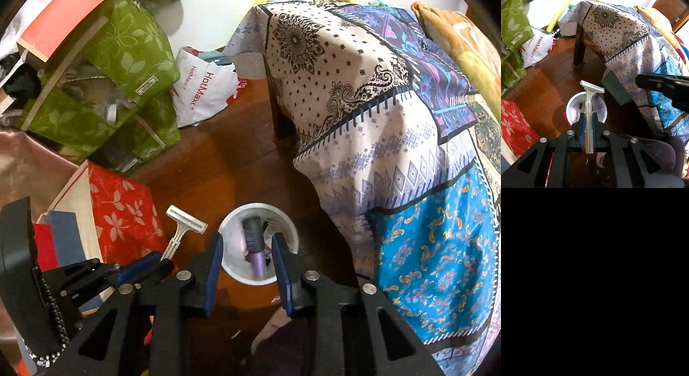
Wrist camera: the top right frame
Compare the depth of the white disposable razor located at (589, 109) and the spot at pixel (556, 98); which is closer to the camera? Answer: The white disposable razor located at (589, 109)
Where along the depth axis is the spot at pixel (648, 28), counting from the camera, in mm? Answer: About 188 mm
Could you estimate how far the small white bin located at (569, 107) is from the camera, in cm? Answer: About 38.6 cm
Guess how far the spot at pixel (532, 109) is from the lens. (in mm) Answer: About 477 mm
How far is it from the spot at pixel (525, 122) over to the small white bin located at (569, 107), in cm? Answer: About 33.6 cm
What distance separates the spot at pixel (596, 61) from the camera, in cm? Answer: About 70.9 cm
